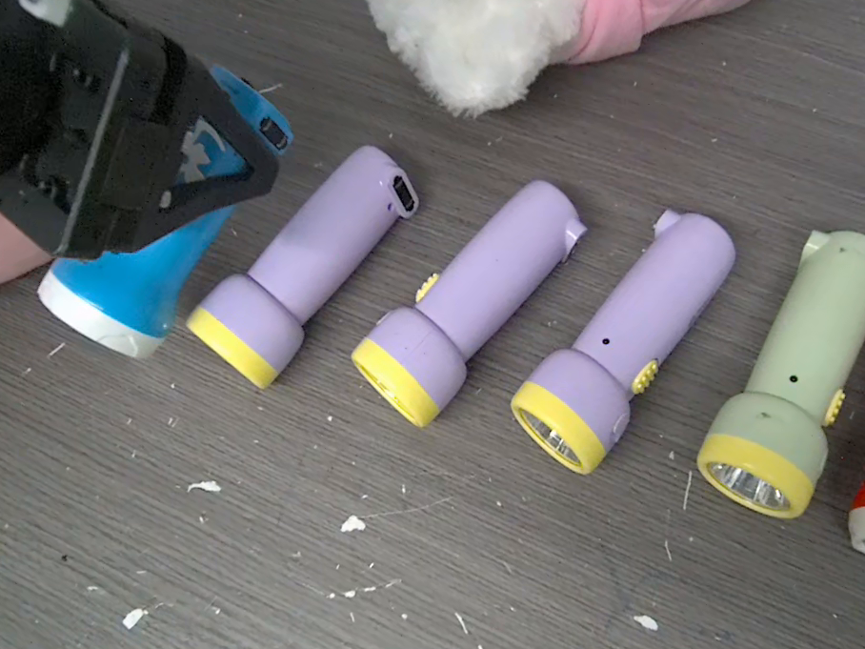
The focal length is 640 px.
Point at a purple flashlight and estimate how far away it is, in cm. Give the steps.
Location: (415, 351)
Edges: (384, 395), (561, 193)
Size in the image = √((561 - 384)² + (395 - 193)²) = 269 px
Actual size ≈ 11.7 cm
Depth = focal length · actual size / size in the image = 640 · 11.7 / 269 = 27.8 cm
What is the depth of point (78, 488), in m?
0.311
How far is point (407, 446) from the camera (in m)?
0.303
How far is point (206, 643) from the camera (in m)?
0.285
